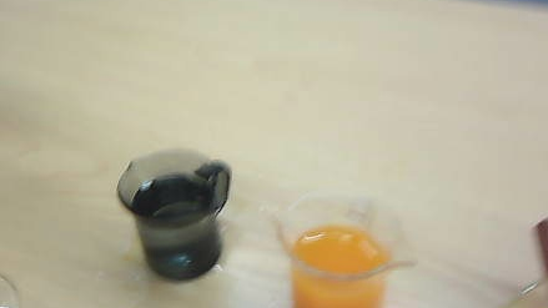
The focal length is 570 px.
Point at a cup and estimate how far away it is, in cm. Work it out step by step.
Position in the image: (175, 190)
Edges: (161, 275), (178, 150)
Size in pixels = √((178 − 161)² + (275 − 150)²) = 126 px
True size ≈ 8.2 cm
Depth = focal length × true size / size in pixels = 570 × 8.2 / 126 = 37.1 cm
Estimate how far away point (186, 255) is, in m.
0.337
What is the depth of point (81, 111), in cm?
51.1
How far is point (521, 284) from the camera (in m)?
0.320
